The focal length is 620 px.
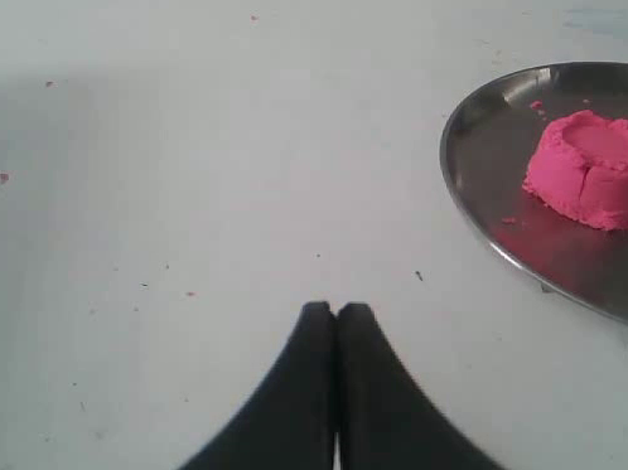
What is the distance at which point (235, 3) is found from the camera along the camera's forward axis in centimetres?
60.0

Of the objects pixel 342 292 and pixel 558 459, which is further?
pixel 342 292

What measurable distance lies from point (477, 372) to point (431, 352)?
0.022m

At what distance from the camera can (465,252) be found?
34.2 centimetres

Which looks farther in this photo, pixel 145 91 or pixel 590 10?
pixel 590 10

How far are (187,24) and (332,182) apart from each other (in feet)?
0.887

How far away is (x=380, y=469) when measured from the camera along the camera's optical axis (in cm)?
6.9

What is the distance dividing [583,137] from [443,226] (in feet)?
0.317

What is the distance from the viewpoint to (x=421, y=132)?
0.425 meters

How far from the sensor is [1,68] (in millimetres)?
493

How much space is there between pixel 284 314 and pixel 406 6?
393 millimetres

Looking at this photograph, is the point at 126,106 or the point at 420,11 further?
the point at 420,11

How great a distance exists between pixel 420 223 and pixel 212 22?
0.321m

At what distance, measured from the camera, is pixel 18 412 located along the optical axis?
27.2 cm

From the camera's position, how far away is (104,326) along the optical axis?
11.98 inches

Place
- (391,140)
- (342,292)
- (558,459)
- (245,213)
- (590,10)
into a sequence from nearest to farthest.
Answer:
(558,459) → (342,292) → (245,213) → (391,140) → (590,10)

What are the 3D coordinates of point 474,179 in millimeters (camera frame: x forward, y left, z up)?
(383, -100, 35)

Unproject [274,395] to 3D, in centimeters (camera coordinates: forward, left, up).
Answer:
(8.5, 0.5, -2.1)

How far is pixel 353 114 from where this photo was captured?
1.461 feet

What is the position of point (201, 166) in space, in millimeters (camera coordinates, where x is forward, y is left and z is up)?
(398, 72, 44)

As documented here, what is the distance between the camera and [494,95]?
0.445 metres

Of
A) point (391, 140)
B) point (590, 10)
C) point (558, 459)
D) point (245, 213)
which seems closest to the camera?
point (558, 459)

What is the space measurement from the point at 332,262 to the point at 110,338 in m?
0.116
